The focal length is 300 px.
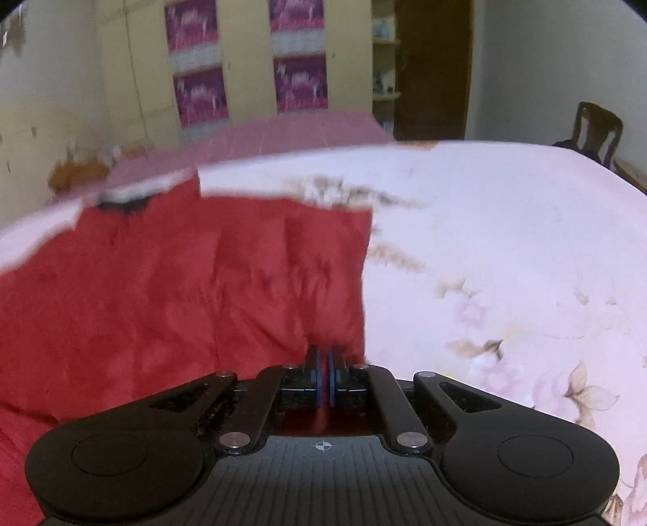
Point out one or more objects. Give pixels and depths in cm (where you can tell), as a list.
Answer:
- brown door [432, 68]: 212.1 cm
- pink cover [282, 134]: 142.3 cm
- sheet [505, 242]: 25.9 cm
- wooden chair [595, 129]

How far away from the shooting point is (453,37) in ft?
6.22

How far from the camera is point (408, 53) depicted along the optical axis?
2013mm

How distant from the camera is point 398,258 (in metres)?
0.25

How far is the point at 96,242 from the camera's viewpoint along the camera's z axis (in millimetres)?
280

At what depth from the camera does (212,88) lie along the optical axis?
5.662ft

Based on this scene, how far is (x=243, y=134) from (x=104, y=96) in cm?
129.1

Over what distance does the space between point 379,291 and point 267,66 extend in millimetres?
2145

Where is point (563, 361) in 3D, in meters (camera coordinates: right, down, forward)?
(0.167, 0.057, 0.158)

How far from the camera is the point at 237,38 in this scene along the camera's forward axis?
1507mm

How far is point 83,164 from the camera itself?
1202 mm

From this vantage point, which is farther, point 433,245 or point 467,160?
point 467,160

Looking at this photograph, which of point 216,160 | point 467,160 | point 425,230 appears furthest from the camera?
point 216,160

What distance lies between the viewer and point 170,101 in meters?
1.70

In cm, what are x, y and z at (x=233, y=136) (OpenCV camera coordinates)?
(-50.7, -78.3, 147.7)

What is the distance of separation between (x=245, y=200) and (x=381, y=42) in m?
2.41

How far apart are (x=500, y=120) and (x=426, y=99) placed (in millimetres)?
716

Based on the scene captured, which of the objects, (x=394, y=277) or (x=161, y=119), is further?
(x=161, y=119)
